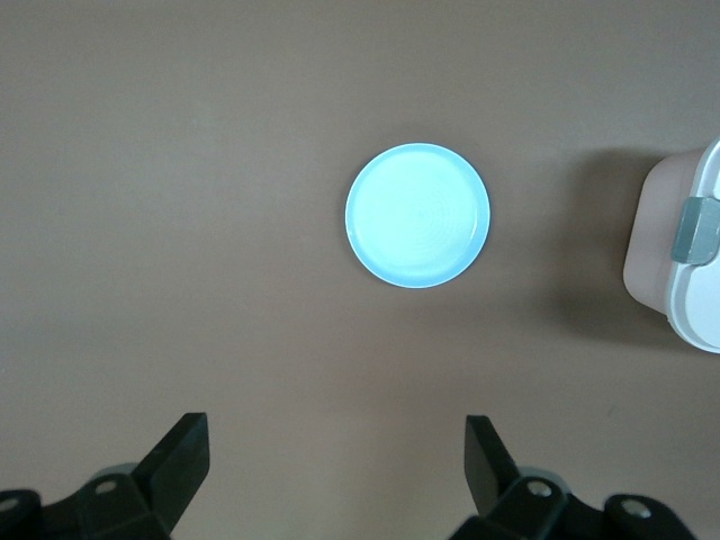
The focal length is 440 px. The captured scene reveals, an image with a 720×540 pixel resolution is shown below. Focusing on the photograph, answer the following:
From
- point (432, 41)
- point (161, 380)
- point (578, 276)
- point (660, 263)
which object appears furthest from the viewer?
point (161, 380)

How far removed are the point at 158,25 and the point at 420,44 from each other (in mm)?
335

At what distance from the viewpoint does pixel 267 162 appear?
576 mm

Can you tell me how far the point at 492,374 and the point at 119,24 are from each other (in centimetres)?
67.8

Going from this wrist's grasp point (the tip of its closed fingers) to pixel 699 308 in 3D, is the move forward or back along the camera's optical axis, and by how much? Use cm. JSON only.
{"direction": "forward", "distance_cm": 27.0}

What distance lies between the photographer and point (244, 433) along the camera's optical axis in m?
0.64

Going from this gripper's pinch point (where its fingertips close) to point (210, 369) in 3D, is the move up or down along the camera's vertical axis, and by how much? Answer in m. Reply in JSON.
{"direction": "down", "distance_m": 0.074}

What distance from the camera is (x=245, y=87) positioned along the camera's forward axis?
56.1 cm

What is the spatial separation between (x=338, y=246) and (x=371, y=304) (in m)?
0.09

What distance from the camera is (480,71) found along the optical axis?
1.805ft

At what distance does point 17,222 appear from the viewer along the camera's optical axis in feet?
1.96

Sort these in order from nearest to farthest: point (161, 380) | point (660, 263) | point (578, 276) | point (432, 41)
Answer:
1. point (660, 263)
2. point (432, 41)
3. point (578, 276)
4. point (161, 380)

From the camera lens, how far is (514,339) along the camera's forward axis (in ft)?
1.99

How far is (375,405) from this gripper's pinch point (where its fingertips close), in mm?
481

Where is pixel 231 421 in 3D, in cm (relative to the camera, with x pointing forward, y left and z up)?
(63.8, 19.4, -21.5)

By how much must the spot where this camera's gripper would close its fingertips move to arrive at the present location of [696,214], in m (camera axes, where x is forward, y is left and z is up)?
(0.255, -0.334, 0.121)

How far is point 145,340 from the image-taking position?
2.038ft

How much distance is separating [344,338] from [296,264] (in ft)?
0.40

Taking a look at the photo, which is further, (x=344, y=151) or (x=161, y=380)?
(x=161, y=380)

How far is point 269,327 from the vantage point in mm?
613

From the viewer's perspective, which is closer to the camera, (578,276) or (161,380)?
(578,276)

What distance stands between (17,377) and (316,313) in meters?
0.46

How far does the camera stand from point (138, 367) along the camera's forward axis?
0.63 m

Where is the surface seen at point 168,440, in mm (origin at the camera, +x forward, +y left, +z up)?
(129, 58, -49)

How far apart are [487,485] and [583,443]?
1.997 feet

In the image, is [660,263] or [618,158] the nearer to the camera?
[660,263]

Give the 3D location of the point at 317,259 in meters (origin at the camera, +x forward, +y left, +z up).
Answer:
(0.595, 0.062, 0.021)
